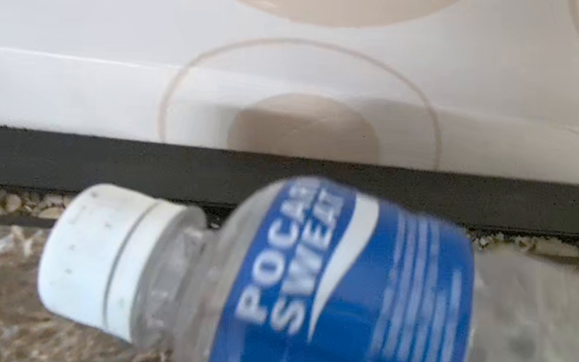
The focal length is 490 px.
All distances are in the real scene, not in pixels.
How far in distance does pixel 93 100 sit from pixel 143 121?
1.6 centimetres

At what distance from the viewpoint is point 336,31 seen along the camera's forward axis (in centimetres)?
14.5

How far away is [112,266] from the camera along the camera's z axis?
0.376ft

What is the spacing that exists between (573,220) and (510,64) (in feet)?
0.246

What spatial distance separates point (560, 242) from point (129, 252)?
0.518 feet

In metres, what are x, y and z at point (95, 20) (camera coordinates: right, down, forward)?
(-0.052, -0.042, 0.158)

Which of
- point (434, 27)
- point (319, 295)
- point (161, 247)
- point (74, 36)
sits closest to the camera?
point (319, 295)

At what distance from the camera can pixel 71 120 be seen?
19.5cm

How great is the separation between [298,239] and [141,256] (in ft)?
0.117

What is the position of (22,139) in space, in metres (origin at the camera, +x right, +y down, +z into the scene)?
(-0.088, -0.013, 0.197)

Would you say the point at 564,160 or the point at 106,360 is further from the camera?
the point at 564,160

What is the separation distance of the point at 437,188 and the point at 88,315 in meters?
0.122

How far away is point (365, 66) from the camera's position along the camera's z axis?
15.6cm

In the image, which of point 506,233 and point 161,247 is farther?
point 506,233

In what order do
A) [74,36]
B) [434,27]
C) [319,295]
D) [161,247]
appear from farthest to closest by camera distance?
[74,36] > [434,27] > [161,247] > [319,295]

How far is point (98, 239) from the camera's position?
11.7 cm

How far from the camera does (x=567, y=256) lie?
0.578 feet

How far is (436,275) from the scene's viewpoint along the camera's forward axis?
0.097 meters

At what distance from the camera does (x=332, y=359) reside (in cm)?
8.9

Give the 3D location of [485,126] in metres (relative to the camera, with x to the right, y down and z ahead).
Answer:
(0.073, -0.019, 0.171)

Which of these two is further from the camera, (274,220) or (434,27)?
(434,27)

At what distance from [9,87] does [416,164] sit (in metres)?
0.140

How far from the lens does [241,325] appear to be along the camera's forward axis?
9.3 centimetres
